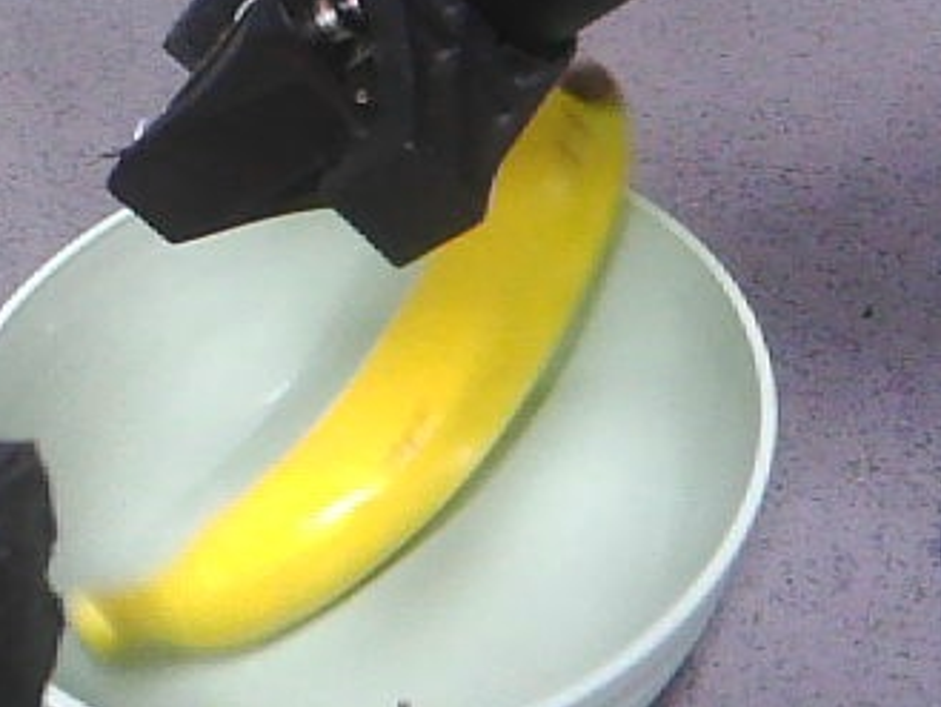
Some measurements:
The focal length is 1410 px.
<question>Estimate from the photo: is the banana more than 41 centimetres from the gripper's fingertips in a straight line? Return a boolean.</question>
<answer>False</answer>
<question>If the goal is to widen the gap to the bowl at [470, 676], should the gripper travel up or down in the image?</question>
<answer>up</answer>
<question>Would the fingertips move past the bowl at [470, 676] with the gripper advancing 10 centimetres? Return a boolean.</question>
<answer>False</answer>
